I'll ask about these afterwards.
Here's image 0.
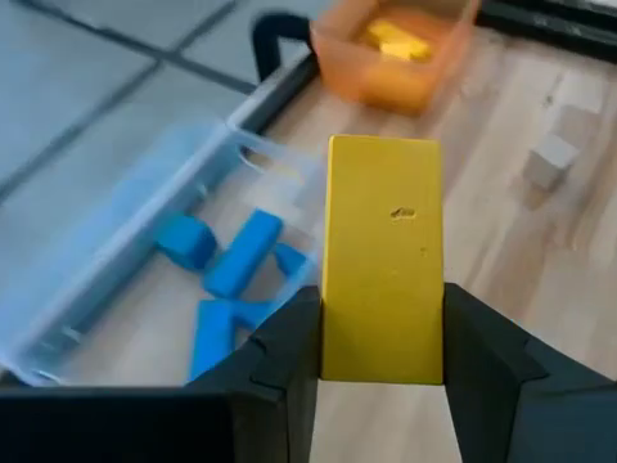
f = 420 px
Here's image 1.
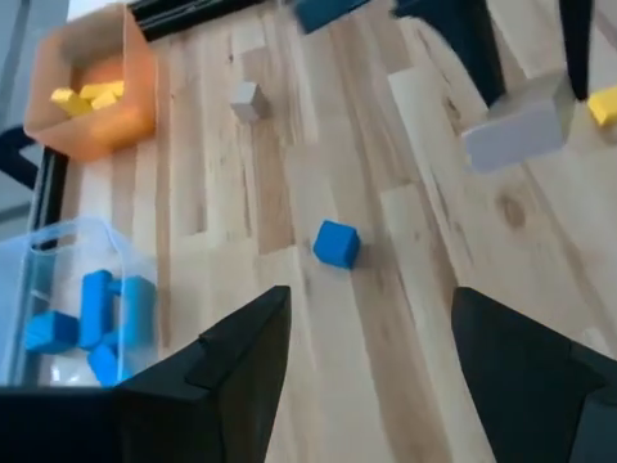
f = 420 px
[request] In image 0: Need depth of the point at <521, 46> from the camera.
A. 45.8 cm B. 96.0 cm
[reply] A
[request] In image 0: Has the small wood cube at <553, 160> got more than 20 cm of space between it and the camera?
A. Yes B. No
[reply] A
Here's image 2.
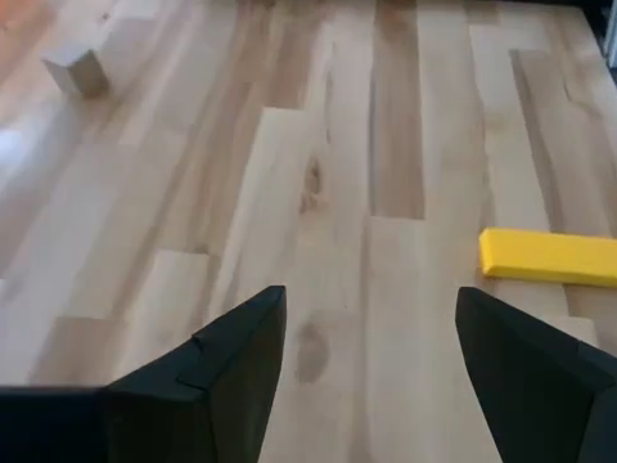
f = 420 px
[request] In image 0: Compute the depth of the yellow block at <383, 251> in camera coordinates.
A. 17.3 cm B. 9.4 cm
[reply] B
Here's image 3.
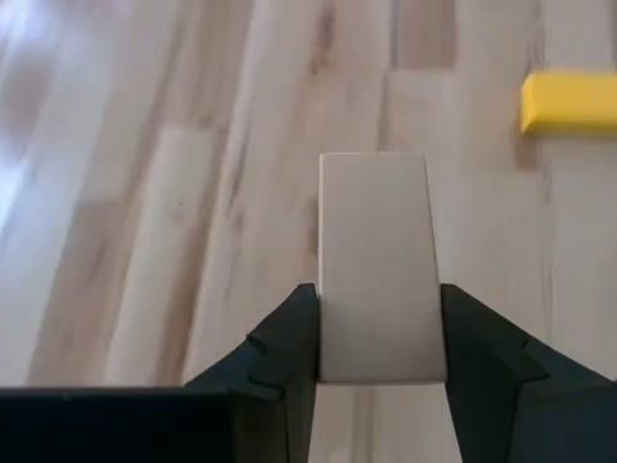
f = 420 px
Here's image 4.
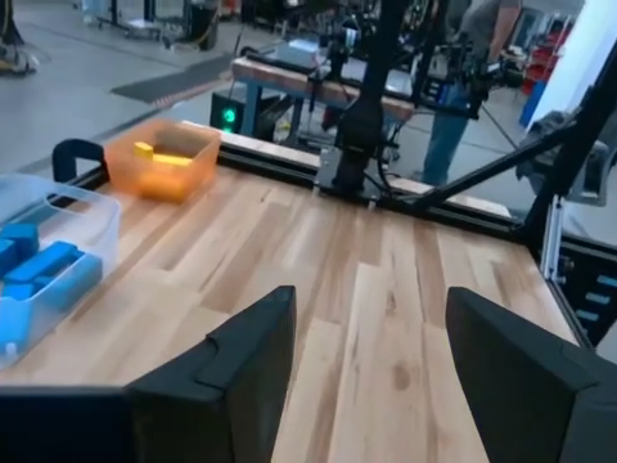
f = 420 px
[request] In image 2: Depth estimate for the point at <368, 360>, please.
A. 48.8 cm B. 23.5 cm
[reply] B
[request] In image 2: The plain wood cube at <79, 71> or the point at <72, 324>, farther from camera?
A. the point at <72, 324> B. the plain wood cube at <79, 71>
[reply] B
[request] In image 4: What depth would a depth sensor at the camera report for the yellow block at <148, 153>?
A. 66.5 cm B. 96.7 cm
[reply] A
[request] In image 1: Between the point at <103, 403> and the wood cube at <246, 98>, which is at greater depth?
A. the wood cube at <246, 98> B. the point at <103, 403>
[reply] A
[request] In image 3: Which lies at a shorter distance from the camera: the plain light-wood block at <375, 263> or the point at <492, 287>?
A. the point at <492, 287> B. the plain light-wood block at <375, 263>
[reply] B
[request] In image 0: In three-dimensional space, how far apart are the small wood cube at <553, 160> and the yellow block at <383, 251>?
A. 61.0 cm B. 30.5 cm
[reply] B
